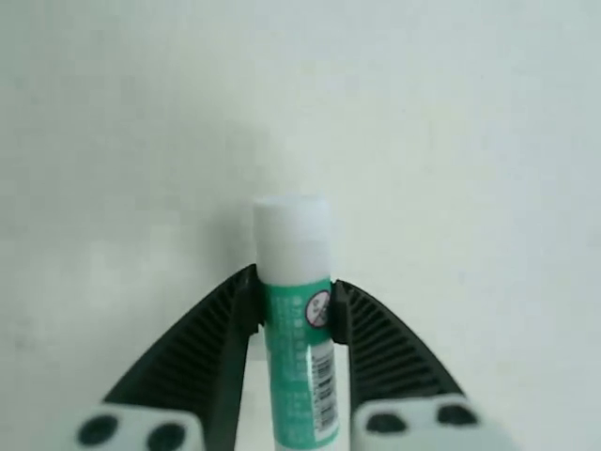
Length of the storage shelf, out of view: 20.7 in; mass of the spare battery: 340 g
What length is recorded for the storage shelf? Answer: The recorded length of the storage shelf is 20.7 in.
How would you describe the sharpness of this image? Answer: Soft and slightly blurry
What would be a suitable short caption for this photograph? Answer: Gripper holding a green and white tube
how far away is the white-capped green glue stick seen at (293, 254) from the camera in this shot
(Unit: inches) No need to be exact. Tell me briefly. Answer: That's 5in.
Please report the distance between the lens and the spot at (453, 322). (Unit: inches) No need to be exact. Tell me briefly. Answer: Looks like 8in.
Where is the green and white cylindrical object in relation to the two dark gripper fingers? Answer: The green and white cylindrical object is between the two dark gripper fingers.
